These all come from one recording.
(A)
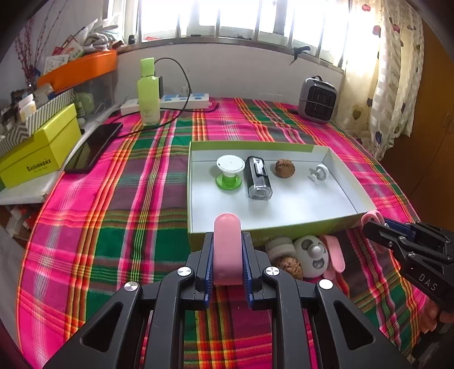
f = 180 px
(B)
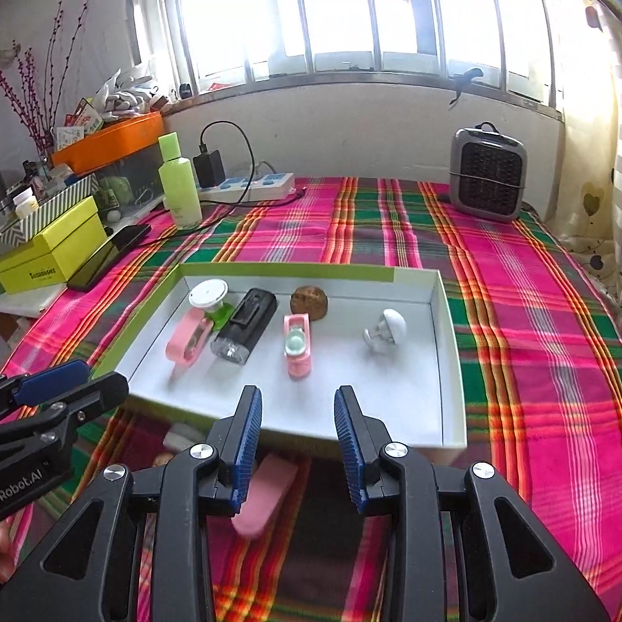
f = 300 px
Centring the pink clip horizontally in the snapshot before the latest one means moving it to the left.
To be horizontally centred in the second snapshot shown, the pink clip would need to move right.
